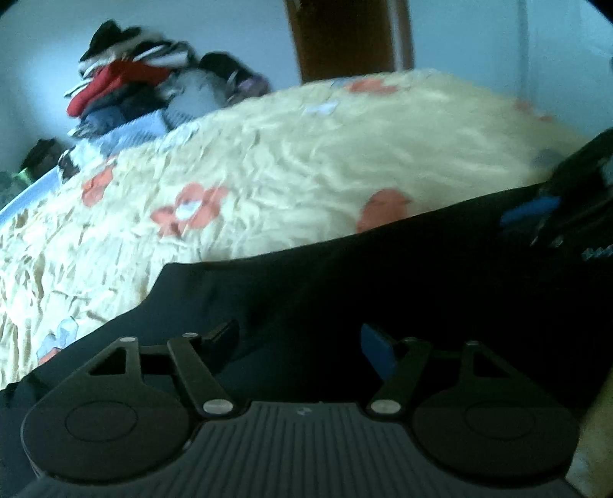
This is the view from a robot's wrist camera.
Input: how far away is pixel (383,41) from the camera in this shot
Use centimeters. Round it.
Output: 183
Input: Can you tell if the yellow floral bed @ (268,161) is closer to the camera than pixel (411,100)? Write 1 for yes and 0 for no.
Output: 1
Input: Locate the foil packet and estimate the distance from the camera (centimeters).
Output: Not in view.
